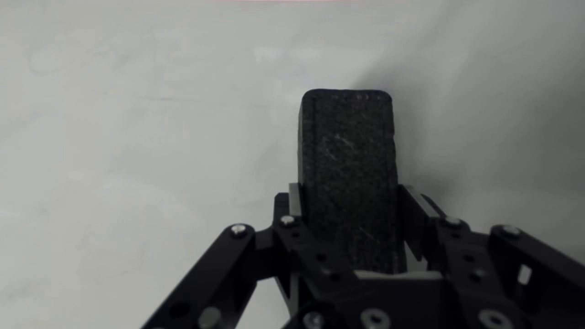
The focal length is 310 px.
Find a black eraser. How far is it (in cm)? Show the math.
Position in the image: (349, 146)
Edge pixels: (300, 186), (397, 177)
Apparent size = √((397 − 300)² + (186 − 177)²) = 97 px
Physical size ≈ 4.9 cm
Depth = focal length × physical size ÷ apparent size = 310 × 4.9 ÷ 97 = 15.7 cm
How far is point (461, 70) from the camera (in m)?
0.241
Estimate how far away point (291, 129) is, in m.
0.228
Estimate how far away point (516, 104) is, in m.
0.222
